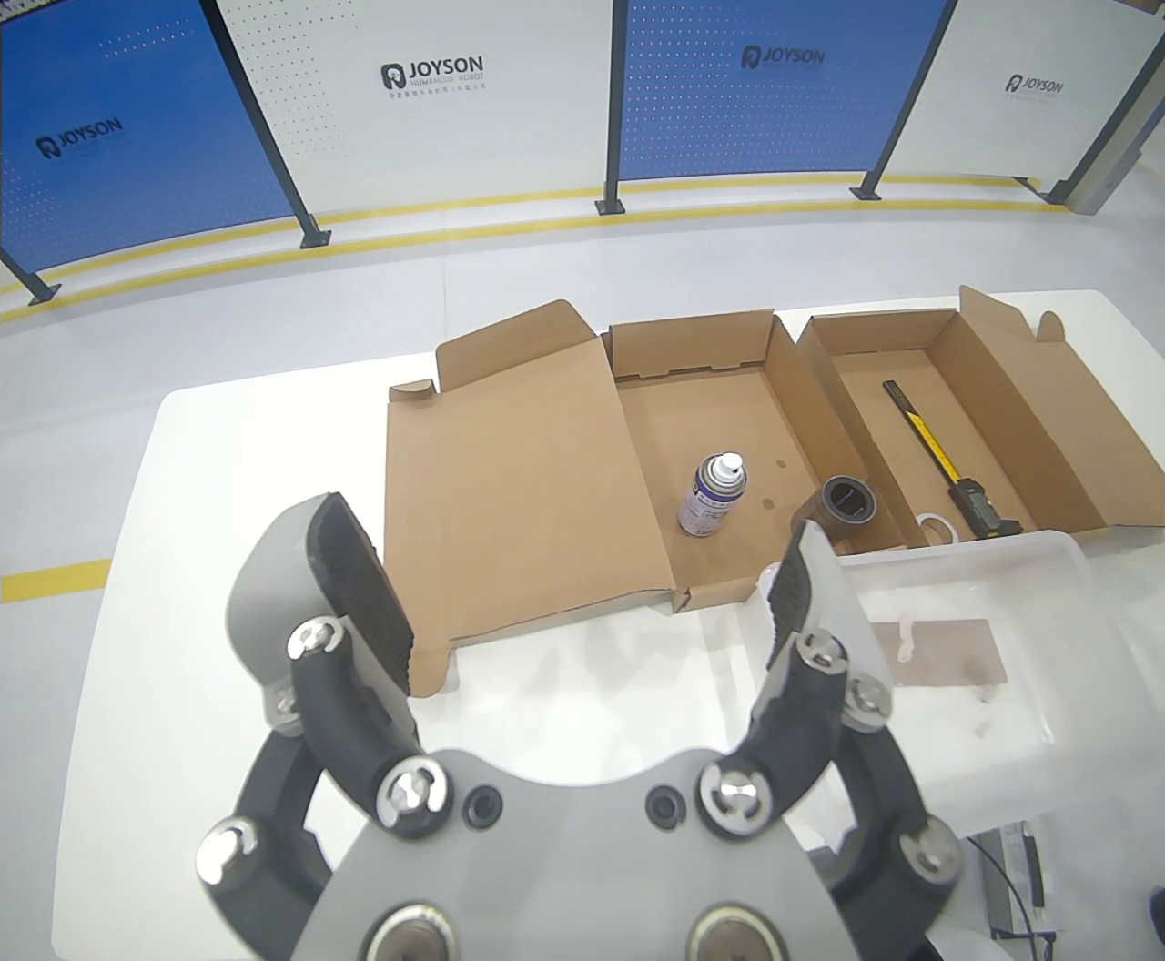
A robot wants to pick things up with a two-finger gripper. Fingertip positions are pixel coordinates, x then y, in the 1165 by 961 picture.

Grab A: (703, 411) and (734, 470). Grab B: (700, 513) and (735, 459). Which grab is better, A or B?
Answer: B

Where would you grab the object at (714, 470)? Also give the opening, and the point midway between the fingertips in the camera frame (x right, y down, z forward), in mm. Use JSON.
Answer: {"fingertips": [[681, 460], [751, 514]], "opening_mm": 77, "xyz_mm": [127, -10, 386]}

